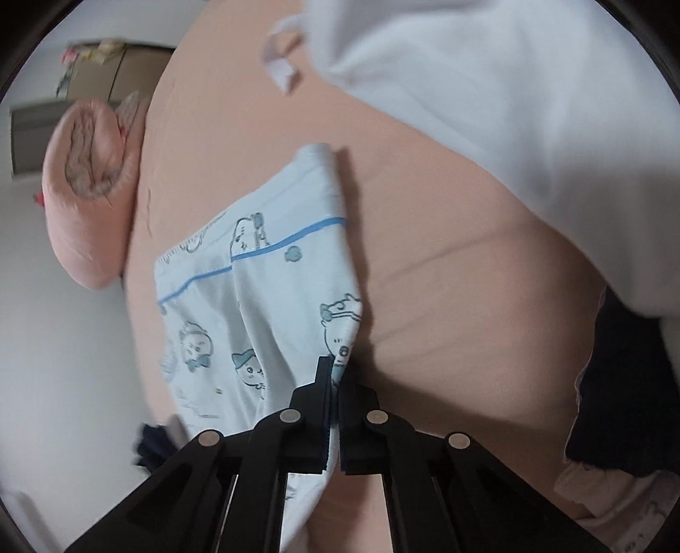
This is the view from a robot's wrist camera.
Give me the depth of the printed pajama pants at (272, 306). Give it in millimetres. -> 117
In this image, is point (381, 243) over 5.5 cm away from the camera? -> yes
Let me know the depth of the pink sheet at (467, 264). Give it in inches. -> 2.4
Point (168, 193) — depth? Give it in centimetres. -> 27.4
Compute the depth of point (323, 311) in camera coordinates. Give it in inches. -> 3.8
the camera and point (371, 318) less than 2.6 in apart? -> no
